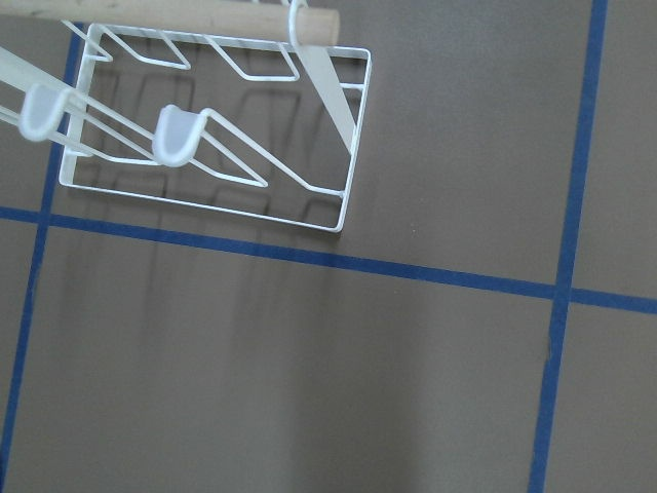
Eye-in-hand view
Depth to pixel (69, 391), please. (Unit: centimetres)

37.6 cm

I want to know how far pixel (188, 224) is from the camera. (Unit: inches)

14.4 in

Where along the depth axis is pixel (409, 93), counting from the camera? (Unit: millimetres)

342 mm

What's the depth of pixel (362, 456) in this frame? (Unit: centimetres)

33.4 cm

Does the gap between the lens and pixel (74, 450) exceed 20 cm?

yes

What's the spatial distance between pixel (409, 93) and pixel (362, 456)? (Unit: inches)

10.2 in

